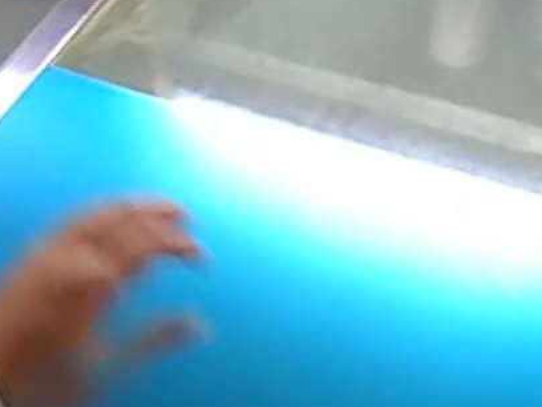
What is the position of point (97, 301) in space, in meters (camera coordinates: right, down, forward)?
(-0.080, 0.045, 0.460)

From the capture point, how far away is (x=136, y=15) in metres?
0.814

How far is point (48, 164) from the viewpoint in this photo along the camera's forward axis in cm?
79.7

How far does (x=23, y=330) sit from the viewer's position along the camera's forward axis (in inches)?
17.80

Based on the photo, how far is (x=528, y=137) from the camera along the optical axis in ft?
2.402

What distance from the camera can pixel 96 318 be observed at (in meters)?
0.458

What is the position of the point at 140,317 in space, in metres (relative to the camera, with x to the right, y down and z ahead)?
(-0.063, 0.054, 0.473)

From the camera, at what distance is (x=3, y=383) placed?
0.448 meters

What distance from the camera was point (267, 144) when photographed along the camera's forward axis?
922mm

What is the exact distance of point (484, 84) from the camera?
1.000m

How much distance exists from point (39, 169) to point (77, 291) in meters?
0.358

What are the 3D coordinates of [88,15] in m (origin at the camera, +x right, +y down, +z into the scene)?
(-0.150, -0.154, 0.794)

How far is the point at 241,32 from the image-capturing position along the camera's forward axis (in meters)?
0.803
